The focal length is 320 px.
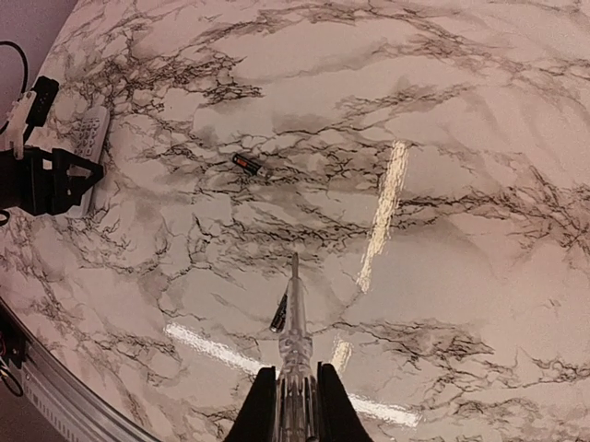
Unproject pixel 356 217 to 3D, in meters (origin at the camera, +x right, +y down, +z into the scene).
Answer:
(0.055, -0.001, 0.250)

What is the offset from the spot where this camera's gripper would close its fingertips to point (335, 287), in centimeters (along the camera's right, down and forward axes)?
(3.5, 0.4, 15.3)

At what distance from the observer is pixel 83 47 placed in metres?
0.419

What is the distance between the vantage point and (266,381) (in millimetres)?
80

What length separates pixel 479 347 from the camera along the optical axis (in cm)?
20.6

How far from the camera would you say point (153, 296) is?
29.4cm

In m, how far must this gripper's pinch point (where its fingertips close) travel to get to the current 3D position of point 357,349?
0.159

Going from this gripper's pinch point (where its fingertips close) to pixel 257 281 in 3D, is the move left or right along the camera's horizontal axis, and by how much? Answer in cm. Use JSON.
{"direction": "left", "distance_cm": 2.8}

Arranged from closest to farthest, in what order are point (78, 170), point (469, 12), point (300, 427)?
point (300, 427) → point (469, 12) → point (78, 170)

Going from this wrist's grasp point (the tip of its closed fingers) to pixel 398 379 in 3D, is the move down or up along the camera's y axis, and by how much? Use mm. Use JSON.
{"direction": "down", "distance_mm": 77}

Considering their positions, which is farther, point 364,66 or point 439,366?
point 364,66

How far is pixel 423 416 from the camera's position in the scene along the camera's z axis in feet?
0.686

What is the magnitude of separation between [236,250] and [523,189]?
0.831ft

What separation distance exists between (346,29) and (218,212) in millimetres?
222

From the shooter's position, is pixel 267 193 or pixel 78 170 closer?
pixel 267 193

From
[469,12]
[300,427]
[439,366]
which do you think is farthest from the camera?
[469,12]

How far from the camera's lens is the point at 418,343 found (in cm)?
22.1

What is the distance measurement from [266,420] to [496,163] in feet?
0.840

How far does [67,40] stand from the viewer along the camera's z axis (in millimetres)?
448

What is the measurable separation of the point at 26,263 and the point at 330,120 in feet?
1.598

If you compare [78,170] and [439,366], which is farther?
[78,170]

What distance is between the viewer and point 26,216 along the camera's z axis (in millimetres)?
393

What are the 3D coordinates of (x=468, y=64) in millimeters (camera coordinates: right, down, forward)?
(168, -143, 239)

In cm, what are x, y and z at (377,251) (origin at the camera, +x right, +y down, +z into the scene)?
(7.0, 2.6, 24.2)

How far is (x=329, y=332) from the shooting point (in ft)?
0.796

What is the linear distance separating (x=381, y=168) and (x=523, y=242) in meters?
0.135
